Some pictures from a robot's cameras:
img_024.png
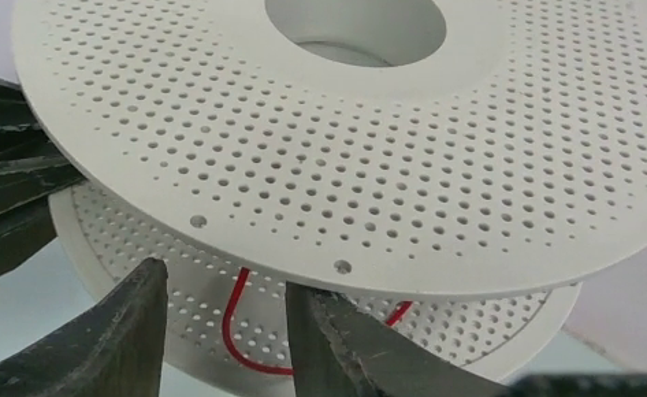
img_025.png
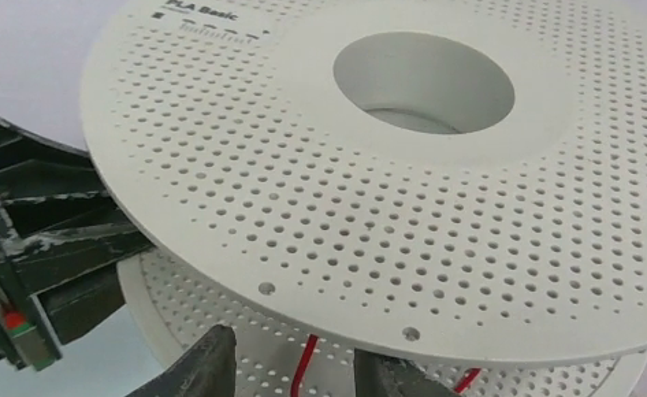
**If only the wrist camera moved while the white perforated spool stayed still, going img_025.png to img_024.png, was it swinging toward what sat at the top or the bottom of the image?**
the bottom

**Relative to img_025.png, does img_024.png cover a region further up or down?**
down

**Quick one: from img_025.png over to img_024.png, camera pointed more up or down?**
down

